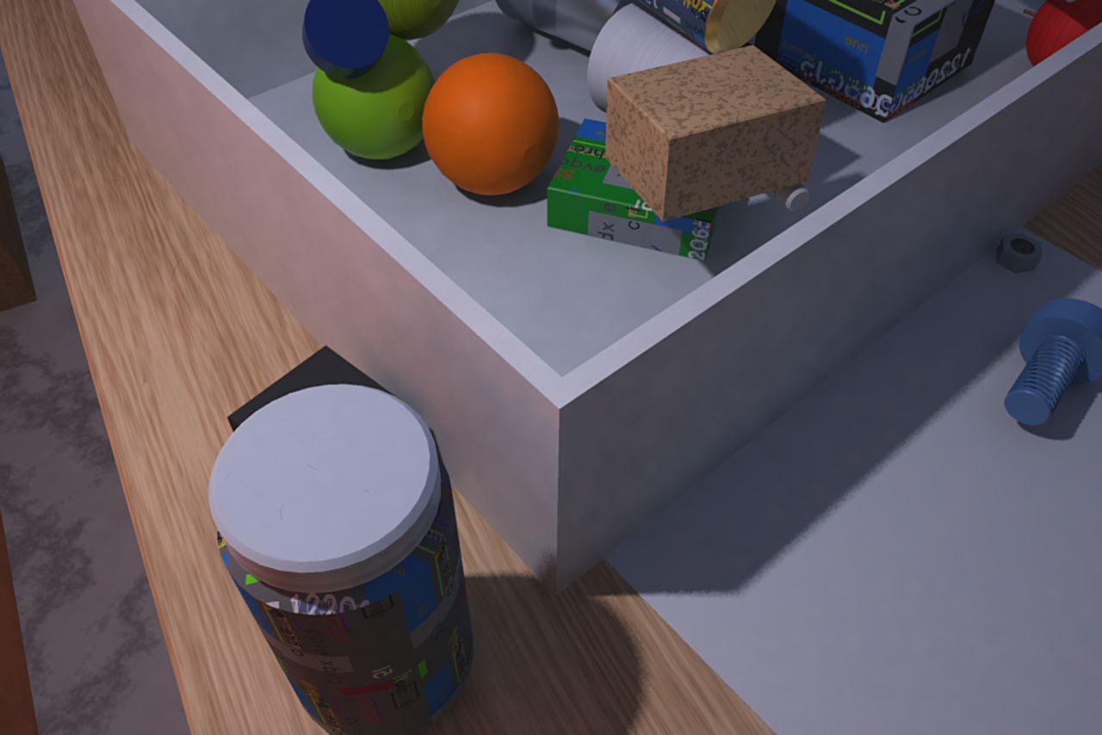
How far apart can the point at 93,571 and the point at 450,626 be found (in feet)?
3.229

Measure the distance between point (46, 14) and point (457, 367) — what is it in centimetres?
54.5

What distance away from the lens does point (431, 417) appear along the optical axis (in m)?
0.367

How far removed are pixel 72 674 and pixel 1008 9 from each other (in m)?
1.124

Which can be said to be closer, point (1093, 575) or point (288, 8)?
point (1093, 575)

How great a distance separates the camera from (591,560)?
1.187 feet

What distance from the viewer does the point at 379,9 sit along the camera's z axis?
46.6 centimetres

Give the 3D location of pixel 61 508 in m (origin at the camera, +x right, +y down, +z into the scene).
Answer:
(-0.630, 0.181, 1.160)

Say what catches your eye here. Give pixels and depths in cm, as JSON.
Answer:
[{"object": "box", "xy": [711, 130], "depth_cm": 36.1}, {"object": "jar", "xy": [348, 556], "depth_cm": 22.8}]

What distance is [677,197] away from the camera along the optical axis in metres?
0.378

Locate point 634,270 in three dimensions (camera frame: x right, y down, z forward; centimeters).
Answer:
(4.4, -5.1, 47.7)

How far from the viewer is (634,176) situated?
39.6cm

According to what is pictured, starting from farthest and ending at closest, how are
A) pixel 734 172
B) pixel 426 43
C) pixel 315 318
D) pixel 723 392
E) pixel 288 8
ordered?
1. pixel 426 43
2. pixel 288 8
3. pixel 315 318
4. pixel 734 172
5. pixel 723 392

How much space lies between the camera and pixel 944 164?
364 millimetres

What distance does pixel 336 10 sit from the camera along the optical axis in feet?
1.508

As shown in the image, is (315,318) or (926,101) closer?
(315,318)

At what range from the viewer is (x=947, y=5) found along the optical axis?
52.8 cm

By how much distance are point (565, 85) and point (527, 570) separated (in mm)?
352
